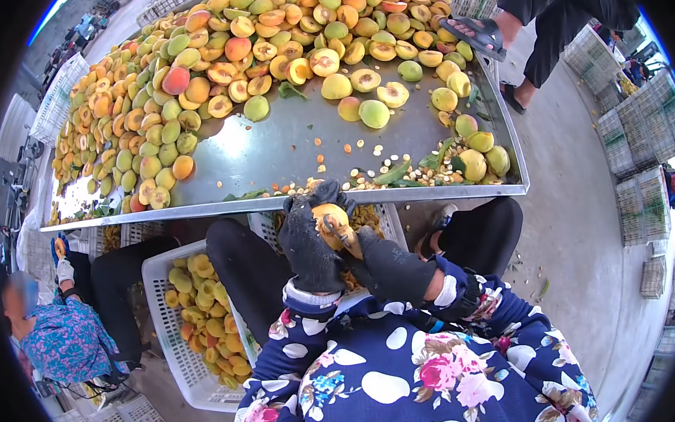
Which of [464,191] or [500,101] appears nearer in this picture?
[464,191]

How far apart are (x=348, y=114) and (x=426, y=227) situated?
1.736ft

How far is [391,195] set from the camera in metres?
0.387

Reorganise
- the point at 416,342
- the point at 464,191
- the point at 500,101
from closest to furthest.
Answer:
1. the point at 416,342
2. the point at 464,191
3. the point at 500,101

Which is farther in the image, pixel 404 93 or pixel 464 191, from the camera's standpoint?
pixel 404 93

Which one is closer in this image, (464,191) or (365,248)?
(365,248)

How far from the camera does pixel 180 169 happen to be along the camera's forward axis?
0.437 meters

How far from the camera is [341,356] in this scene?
9.41 inches

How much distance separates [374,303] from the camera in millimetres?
362

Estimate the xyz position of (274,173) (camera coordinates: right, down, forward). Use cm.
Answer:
(-12.5, -7.4, 45.1)

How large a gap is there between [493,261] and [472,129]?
280 mm

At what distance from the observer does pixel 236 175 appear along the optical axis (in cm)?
45.6

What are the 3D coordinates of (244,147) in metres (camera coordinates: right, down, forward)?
(-0.201, -0.138, 0.468)

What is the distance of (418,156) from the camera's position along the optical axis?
0.444 m

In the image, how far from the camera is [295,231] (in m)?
0.266

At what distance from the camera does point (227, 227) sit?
1.267ft

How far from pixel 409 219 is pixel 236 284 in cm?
63.0

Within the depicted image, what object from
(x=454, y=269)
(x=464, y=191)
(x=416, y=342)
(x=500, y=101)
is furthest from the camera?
(x=500, y=101)

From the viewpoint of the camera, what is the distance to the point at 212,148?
0.471 metres

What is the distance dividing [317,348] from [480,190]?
382 millimetres

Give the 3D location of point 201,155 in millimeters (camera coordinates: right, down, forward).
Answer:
(-318, -129, 470)

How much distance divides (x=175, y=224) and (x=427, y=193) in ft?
2.870

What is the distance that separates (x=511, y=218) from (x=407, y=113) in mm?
313
